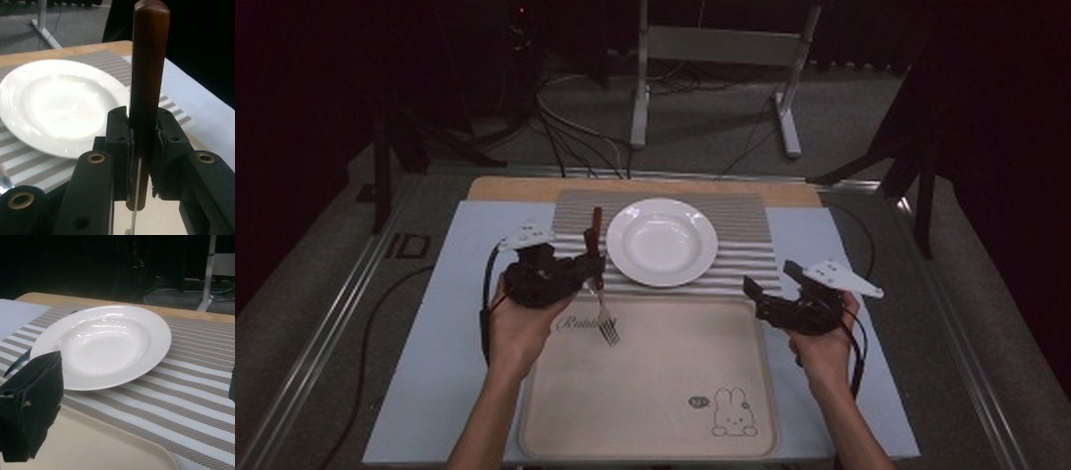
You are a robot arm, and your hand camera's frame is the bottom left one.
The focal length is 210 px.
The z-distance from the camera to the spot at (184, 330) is 37.3 cm.
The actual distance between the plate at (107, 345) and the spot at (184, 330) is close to 14.0 cm.
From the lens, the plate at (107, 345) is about 35.6 cm away.
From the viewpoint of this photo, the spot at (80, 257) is 144.6 cm away.
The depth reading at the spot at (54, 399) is 8.4 cm.
